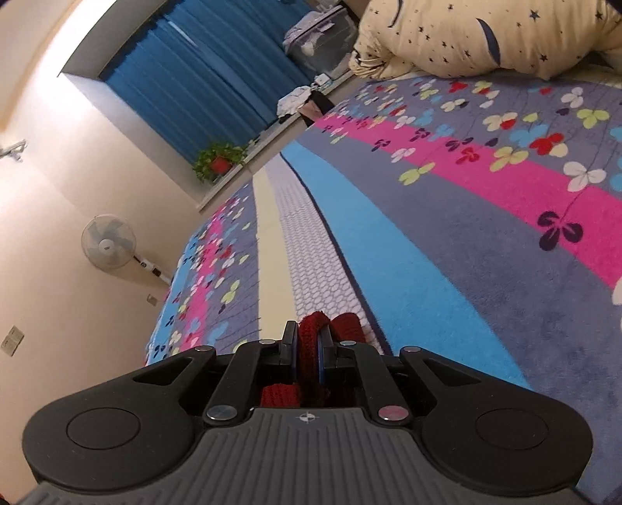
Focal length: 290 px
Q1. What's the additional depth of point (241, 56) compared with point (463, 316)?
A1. about 177.6 cm

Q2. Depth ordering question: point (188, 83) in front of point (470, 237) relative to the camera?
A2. no

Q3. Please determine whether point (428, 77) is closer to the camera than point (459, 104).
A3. no

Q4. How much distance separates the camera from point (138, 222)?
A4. about 201.0 cm

